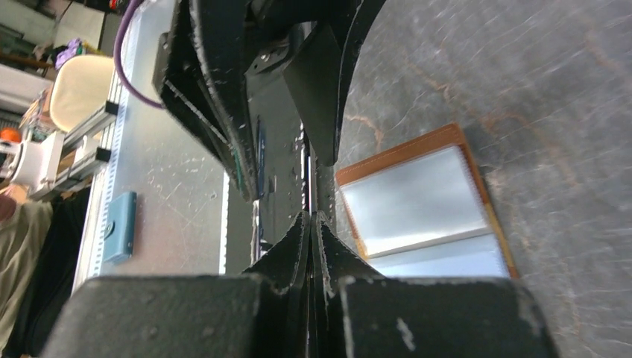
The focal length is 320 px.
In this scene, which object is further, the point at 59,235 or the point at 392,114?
the point at 59,235

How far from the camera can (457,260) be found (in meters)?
0.21

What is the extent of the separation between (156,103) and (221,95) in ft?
0.98

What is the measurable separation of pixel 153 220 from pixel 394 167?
1.335 ft

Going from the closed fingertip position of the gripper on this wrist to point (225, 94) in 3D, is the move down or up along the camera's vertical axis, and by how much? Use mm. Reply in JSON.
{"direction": "up", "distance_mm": 55}

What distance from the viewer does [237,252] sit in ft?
1.17

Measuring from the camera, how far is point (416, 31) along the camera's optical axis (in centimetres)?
28.4

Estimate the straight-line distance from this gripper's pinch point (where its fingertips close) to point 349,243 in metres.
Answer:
0.13

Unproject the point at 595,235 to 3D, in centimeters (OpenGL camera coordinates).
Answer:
(16.0, -3.1, -18.2)

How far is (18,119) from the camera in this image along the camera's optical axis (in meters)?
3.10

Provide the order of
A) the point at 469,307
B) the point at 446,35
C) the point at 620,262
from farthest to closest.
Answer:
1. the point at 446,35
2. the point at 620,262
3. the point at 469,307

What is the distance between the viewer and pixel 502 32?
0.24 meters

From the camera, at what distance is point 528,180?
207 mm

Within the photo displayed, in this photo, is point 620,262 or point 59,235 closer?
point 620,262

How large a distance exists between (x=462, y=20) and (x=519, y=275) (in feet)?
0.65

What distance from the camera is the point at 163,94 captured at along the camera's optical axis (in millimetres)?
173

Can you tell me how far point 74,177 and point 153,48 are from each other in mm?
357

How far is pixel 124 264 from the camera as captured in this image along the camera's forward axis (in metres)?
0.52

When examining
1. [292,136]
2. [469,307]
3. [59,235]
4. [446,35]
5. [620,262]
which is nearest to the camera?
[469,307]

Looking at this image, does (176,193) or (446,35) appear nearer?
(446,35)

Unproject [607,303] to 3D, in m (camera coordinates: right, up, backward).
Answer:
(0.159, -0.066, -0.173)

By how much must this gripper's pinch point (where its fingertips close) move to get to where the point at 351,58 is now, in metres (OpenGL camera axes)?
(0.022, 0.086, -0.033)

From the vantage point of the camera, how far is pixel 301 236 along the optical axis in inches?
4.27

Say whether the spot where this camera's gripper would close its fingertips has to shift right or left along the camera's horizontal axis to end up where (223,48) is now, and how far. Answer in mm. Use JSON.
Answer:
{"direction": "left", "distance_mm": 35}

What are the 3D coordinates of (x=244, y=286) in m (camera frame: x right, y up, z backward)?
(-0.007, -0.011, -0.033)

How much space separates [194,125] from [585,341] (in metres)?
0.25

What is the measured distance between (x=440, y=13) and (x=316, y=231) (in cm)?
25.1
